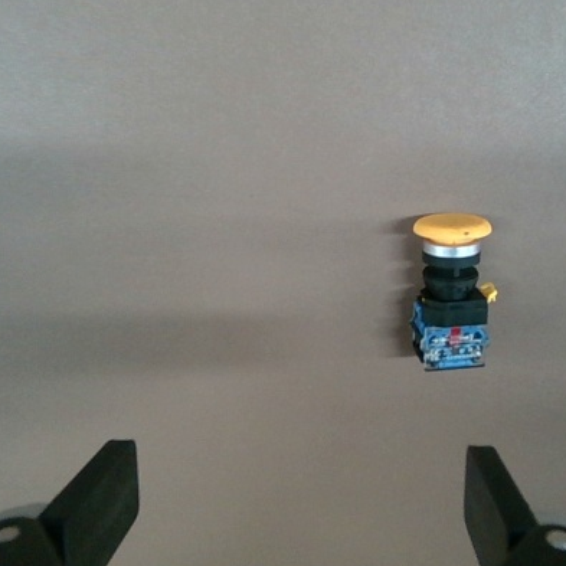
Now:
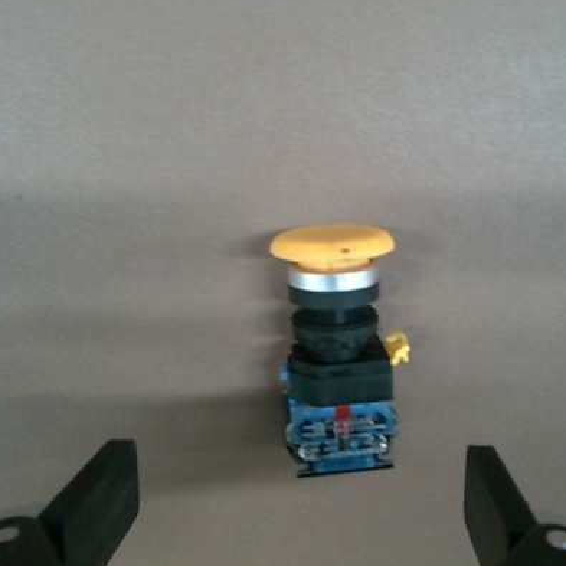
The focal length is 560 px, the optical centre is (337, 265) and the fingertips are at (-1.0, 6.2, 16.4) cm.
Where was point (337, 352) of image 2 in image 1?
[453, 294]
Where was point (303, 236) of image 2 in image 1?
[435, 222]
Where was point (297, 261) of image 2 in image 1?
[431, 238]
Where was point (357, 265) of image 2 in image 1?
[470, 242]
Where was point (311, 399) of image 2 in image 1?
[437, 322]
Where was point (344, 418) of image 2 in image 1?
[457, 334]
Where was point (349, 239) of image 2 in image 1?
[466, 226]
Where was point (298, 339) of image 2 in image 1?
[427, 285]
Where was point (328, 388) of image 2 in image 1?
[448, 316]
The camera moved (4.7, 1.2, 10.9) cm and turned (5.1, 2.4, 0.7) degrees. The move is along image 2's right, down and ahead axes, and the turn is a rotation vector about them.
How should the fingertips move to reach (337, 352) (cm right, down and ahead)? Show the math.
Same point in image 1: (453, 294)
Lens distortion: small
Corrected for the turn = (453, 294) rotated by (-5.1, -2.4, -0.7) degrees = (430, 343)
Parallax in x = 430 − 337 = 93 px
Pixels from centre = 430 − 337 = 93 px
Depth = (focal length × move right − pixels from centre × move ahead) ÷ parallax = (560 × 4.7 − 93 × 10.9) ÷ 93 = (2632 − 1013.7) ÷ 93 = 1618.3 ÷ 93 = 17.4 cm
Right of the camera = (x − centre x) × depth ÷ focal length = (337 − 337) × 17.4 ÷ 560 = 0.0 cm
Down from the camera = (y − centre y) × depth ÷ focal length = (352 − 265) × 17.4 ÷ 560 = 2.7 cm
Offset = (right, down, depth) − fingertips = (0.0, 2.7, 17.4) − (-1.0, 6.2, 16.4) = (1.0, -3.5, 1.0) cm
Is that point where the fingertips would close? no
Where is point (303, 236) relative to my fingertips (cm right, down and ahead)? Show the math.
Same point in image 1: (435, 222)
Lens distortion: small
Corrected for the turn = (435, 222) rotated by (-5.1, -2.4, -0.7) degrees = (410, 271)
Parallax in x = 410 − 303 = 107 px
Pixels from centre = 410 − 337 = 73 px
Depth = (focal length × move right − pixels from centre × move ahead) ÷ parallax = (560 × 4.7 − 73 × 10.9) ÷ 107 = (2632 − 795.7) ÷ 107 = 1836.3 ÷ 107 = 17.2 cm
Right of the camera = (x − centre x) × depth ÷ focal length = (303 − 337) × 17.2 ÷ 560 = -1.0 cm
Down from the camera = (y − centre y) × depth ÷ focal length = (236 − 265) × 17.2 ÷ 560 = -0.9 cm
Offset = (right, down, depth) − fingertips = (-1.0, -0.9, 17.2) − (-1.0, 6.2, 16.4) = (0.0, -7.1, 0.8) cm
Is that point where the fingertips would close? no
